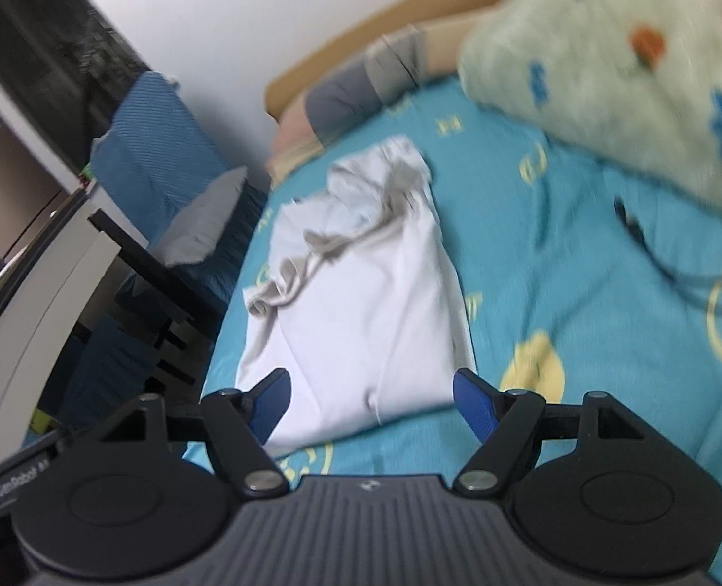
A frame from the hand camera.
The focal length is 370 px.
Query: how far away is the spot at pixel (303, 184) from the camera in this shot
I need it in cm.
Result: 71.0 cm
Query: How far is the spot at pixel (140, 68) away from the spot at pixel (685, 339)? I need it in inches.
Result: 67.0 in
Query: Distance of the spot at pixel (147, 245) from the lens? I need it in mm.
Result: 1630 mm
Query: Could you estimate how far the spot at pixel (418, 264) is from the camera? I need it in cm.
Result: 30.8 cm
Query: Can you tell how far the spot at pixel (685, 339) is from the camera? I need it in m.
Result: 0.183 m
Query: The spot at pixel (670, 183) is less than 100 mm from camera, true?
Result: No
